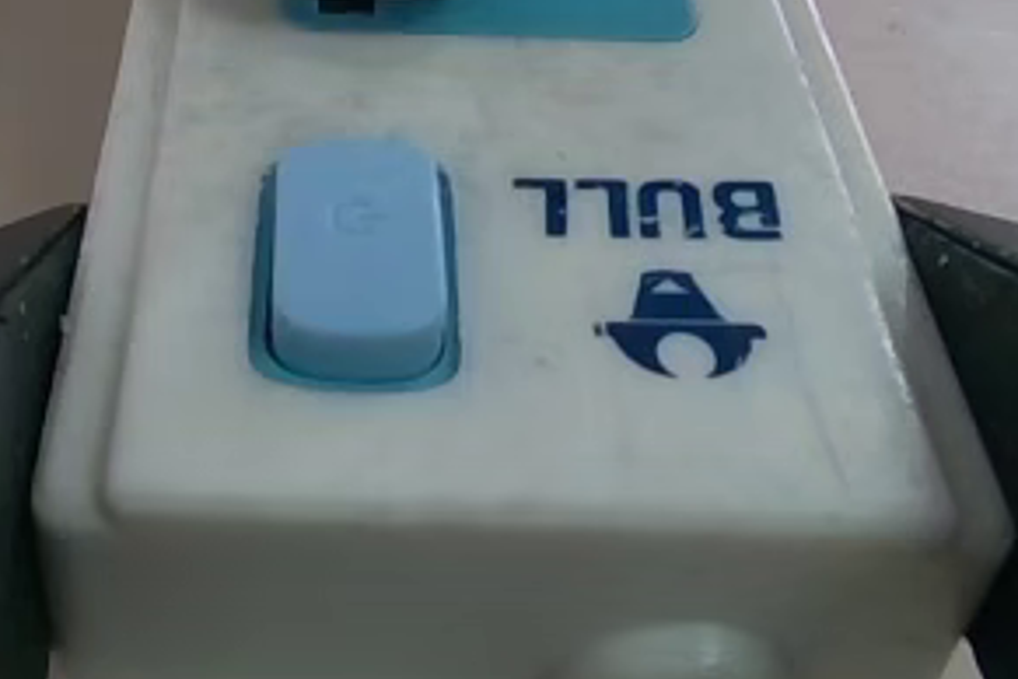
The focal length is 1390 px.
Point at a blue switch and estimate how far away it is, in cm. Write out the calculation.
Pixel: (358, 285)
Edge pixels: (257, 262), (449, 262)
Apparent span = 449 - 257 = 192 px
Actual span: about 1.2 cm
Depth = focal length * actual span / apparent span = 1390 * 1.2 / 192 = 8.7 cm
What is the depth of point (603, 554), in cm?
7.7
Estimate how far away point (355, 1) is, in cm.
10.9
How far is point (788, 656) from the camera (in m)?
0.083
